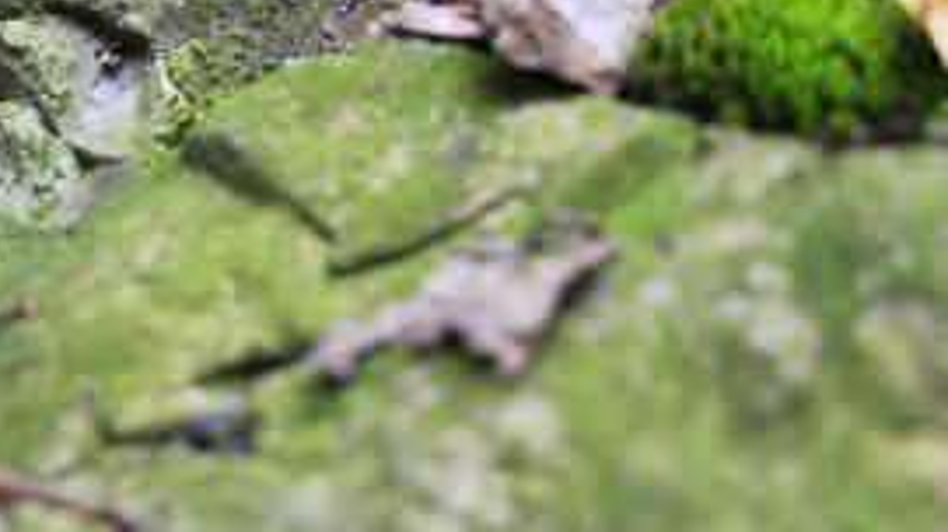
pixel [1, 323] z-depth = 31.2 centimeters
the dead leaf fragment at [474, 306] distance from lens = 28.8 centimeters
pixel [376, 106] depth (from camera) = 31.8 centimeters
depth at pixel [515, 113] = 31.1 centimeters
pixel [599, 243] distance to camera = 29.2 centimeters
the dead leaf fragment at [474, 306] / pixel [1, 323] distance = 5.4 centimeters
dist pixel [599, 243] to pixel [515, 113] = 2.3 centimeters
